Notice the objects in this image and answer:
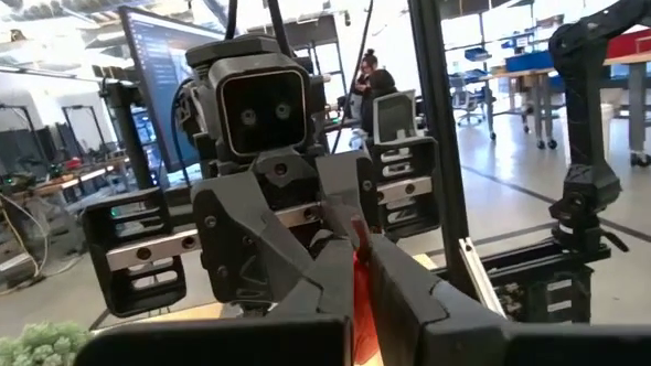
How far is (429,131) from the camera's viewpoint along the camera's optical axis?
0.56 m

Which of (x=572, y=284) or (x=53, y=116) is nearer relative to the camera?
(x=572, y=284)

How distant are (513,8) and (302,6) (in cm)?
302.0

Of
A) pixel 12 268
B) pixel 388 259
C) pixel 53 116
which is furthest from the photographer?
pixel 53 116

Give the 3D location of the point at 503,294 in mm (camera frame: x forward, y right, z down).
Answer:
(646, 326, 204)

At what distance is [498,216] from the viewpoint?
3.08 metres

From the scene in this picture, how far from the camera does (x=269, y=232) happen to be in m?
0.15

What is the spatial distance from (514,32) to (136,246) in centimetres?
612.6

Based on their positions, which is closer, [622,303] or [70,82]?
[622,303]

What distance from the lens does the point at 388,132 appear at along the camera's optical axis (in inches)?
138.06

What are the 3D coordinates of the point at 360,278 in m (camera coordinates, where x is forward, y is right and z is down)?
(0.094, 0.009, 0.025)

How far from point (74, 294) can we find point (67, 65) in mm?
3369

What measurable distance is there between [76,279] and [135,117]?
135.48 inches

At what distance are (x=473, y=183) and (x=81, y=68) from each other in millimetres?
5427

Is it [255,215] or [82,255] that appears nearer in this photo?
[255,215]

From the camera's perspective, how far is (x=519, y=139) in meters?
5.19

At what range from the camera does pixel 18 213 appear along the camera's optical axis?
13.988 ft

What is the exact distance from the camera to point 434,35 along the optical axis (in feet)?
1.68

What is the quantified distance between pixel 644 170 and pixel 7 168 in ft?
22.86

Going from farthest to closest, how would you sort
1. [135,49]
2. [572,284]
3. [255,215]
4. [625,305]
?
[625,305], [135,49], [572,284], [255,215]

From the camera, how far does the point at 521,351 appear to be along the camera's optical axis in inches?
1.39

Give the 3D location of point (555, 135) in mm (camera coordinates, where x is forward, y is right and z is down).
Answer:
(4838, 3150, -657)

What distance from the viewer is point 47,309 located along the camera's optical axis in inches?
121.27
